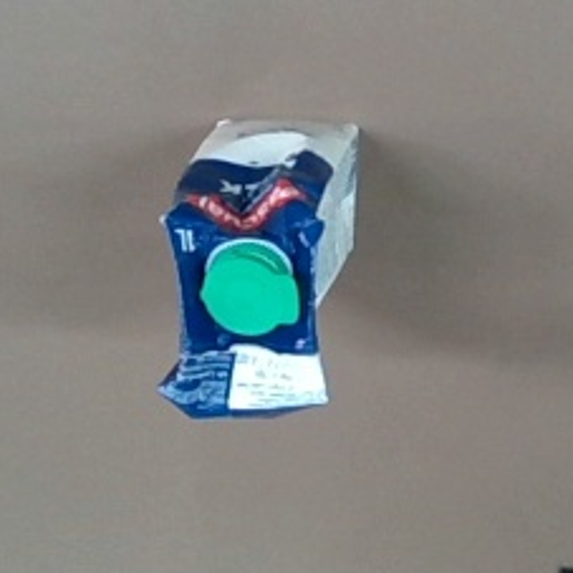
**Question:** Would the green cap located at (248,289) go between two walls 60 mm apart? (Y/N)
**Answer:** Y.

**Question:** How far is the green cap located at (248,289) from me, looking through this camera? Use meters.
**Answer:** 0.350

